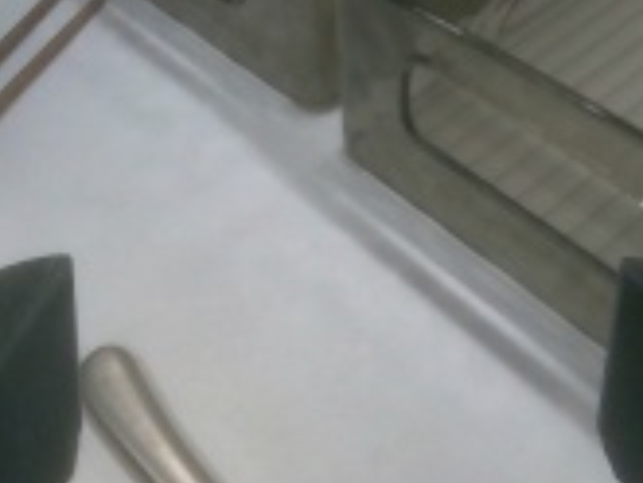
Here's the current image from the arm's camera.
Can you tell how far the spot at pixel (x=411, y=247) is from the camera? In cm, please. Approximately 26.7 cm
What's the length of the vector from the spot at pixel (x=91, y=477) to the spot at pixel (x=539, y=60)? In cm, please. Approximately 21.2 cm
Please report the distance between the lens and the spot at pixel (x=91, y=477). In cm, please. Approximately 22.3 cm
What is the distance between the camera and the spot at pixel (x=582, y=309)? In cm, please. Approximately 23.6 cm
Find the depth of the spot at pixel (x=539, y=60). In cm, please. Approximately 31.5 cm
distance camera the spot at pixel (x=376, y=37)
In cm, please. Approximately 23.7 cm
